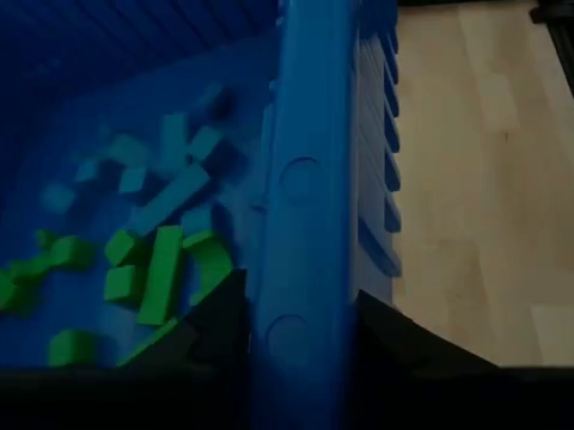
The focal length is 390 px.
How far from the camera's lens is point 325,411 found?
0.066 m

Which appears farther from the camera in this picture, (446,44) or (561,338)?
(446,44)

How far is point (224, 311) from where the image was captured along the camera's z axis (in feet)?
0.251

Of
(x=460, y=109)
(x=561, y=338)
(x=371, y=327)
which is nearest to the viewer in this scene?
(x=371, y=327)

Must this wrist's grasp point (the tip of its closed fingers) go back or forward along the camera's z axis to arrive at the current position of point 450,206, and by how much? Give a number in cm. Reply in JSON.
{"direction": "forward", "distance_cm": 40.1}

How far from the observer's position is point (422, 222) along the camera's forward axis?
50.1 cm

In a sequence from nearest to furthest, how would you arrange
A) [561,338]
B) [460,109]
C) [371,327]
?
[371,327] < [561,338] < [460,109]

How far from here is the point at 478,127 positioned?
56.2 centimetres

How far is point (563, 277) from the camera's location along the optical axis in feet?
1.530

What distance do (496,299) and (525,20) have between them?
46.9 centimetres

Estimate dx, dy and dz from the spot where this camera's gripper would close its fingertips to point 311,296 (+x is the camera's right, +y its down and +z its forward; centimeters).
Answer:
(0.4, -0.4, -3.4)

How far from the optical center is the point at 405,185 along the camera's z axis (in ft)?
1.717

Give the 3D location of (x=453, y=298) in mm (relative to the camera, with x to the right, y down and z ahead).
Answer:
(189, 95, 458)

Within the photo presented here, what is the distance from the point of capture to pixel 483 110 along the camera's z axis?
0.574 meters

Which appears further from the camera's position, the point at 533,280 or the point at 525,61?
the point at 525,61

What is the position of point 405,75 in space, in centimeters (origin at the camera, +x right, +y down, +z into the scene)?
(18.0, -21.3, 60.9)

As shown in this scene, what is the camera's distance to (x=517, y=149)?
0.543 metres

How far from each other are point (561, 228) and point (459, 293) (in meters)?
0.155

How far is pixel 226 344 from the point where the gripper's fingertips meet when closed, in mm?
48

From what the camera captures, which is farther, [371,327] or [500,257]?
[500,257]

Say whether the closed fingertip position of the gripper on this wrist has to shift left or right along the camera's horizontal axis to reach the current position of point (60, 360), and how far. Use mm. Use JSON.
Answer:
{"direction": "left", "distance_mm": 112}

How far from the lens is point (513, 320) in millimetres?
446

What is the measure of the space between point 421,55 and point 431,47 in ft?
0.079

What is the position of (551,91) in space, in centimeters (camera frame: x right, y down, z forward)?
(37.6, -17.6, 58.4)

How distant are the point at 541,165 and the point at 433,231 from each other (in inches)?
6.91

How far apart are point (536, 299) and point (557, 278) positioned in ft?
0.122

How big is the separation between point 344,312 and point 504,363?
43.7 cm
